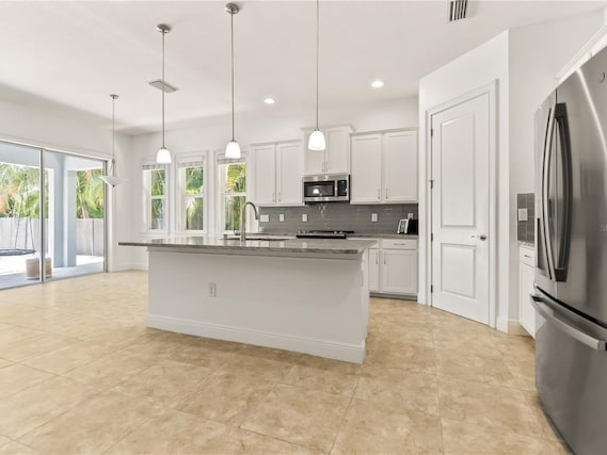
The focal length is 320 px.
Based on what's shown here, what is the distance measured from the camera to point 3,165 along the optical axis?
16.6 ft

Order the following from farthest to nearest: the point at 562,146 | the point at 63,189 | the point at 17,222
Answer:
the point at 63,189, the point at 17,222, the point at 562,146

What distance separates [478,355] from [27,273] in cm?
694

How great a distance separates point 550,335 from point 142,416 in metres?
2.27

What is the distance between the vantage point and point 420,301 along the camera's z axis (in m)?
4.24

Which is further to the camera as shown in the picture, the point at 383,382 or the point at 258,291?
the point at 258,291

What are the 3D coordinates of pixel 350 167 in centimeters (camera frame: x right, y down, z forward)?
(71, -91, 494)

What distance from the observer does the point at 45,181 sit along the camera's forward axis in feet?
18.2

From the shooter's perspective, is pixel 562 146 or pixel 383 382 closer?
pixel 562 146

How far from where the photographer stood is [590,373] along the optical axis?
1421 mm

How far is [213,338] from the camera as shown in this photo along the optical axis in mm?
2973

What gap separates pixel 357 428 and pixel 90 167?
7.08 m

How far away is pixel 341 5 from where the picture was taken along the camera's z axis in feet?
9.15

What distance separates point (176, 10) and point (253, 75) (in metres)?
1.39

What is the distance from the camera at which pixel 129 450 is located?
5.01 ft

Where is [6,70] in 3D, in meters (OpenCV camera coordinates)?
(-3.61, -1.91, 3.87)

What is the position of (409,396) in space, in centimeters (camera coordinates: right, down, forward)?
(66, 106, 202)

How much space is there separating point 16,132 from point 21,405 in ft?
15.9

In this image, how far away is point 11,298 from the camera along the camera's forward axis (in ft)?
14.6

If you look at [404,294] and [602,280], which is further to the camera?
[404,294]

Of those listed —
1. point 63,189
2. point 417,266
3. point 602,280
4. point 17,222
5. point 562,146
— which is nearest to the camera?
point 602,280

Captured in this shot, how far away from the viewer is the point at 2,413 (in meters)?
1.81

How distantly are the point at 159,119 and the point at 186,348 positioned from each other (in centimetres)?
475
